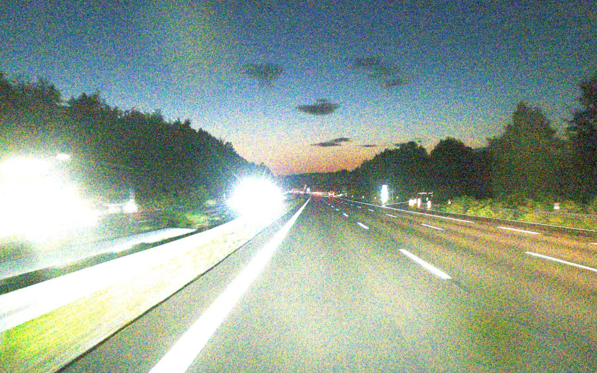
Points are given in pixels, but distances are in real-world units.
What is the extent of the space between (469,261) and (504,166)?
48.0 meters

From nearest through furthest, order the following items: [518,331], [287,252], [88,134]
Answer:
1. [518,331]
2. [287,252]
3. [88,134]

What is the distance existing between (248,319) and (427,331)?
2.25 m

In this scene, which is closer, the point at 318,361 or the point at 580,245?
the point at 318,361

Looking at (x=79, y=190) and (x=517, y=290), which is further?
(x=79, y=190)

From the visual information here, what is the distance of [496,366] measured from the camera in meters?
5.74

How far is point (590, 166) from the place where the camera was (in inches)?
1683

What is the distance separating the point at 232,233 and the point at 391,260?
913cm

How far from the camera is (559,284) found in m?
11.4

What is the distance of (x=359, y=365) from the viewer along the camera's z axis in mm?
5837

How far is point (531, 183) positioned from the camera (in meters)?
55.1

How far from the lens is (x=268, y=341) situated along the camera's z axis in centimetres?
678

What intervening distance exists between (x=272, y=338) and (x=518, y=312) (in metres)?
3.72

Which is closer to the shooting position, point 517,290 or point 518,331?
point 518,331

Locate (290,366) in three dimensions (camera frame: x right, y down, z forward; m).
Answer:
(-0.07, 1.58, 5.81)

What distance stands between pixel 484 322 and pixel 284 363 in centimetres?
315

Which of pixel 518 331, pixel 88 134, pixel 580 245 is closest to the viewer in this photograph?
pixel 518 331

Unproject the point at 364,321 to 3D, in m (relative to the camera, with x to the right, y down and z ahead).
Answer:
(0.82, 1.60, 7.80)

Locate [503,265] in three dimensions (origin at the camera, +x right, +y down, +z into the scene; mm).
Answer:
(4880, 1785, 14794)

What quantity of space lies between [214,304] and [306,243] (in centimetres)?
1213

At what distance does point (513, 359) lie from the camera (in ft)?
19.8

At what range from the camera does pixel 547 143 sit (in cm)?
5985

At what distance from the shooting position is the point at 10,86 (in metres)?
66.5
